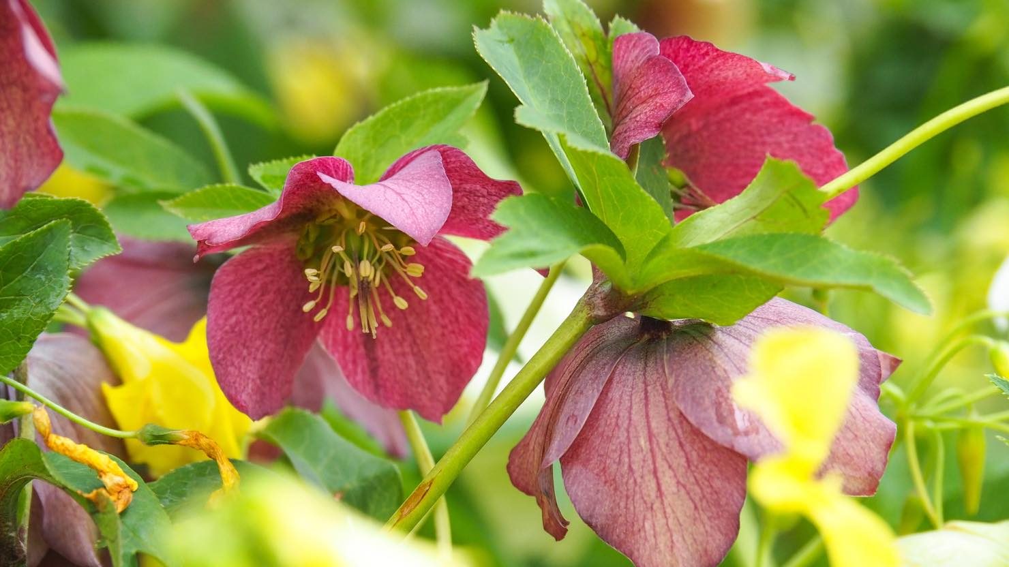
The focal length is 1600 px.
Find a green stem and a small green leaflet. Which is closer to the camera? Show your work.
Green stem: pixel (492, 418), depth ≈ 27.7 cm
Small green leaflet: pixel (408, 128), depth ≈ 33.3 cm
Comparison: 27.7 < 33.3
Closer: green stem
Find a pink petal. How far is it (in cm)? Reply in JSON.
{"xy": [744, 426], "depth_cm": 27.2}
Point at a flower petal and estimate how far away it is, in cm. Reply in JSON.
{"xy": [654, 471], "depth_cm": 28.0}
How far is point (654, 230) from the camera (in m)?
0.281
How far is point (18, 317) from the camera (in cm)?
28.1
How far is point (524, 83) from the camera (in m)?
0.288
